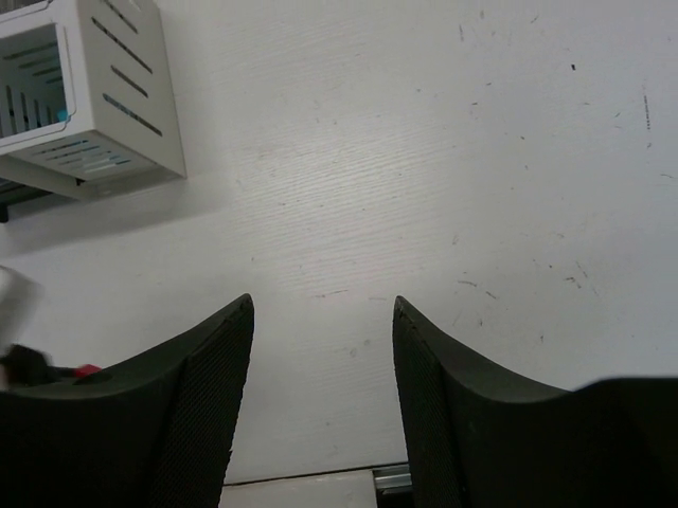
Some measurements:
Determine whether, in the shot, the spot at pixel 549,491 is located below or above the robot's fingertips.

Below.

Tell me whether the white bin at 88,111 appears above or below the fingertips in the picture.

Above.

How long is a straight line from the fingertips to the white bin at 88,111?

0.247m.

